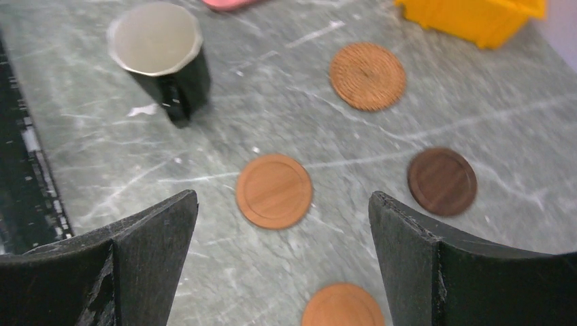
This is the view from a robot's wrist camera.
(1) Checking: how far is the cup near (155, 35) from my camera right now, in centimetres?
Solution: 28.6 centimetres, roughly.
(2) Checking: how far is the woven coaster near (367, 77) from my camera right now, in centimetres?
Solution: 40.5 centimetres, roughly.
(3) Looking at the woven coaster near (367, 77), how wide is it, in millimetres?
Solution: Maybe 106 millimetres.
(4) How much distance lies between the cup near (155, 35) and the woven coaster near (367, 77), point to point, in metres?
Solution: Just about 0.265 metres.
